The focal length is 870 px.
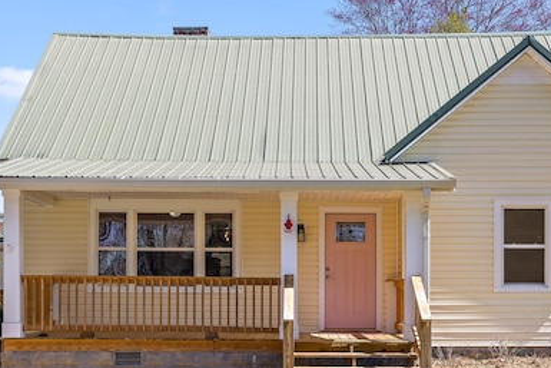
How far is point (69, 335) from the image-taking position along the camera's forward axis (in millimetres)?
14000

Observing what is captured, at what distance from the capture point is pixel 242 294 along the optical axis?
13.7 meters

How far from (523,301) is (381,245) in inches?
98.4

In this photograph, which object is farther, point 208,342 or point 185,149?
point 185,149

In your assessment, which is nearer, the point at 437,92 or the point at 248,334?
the point at 248,334

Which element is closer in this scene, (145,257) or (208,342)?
(208,342)

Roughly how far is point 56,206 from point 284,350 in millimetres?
5289

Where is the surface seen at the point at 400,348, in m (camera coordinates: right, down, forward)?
(1.76, 2.32, 12.16)

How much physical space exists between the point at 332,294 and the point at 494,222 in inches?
116

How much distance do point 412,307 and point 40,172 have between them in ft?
18.5

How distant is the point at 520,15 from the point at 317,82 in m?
18.6

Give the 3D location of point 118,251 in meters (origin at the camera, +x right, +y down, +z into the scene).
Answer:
(-2.62, 1.12, 14.61)

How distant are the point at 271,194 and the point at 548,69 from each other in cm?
478

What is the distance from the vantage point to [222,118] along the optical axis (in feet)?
50.2

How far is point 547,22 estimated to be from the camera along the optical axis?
105ft

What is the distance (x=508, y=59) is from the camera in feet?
44.5

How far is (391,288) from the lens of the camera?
1437 centimetres

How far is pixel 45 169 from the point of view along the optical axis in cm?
1289

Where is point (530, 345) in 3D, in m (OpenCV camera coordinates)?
(4.05, 2.57, 13.60)

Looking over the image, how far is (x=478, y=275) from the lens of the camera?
13712mm

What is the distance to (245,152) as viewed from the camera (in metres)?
14.4
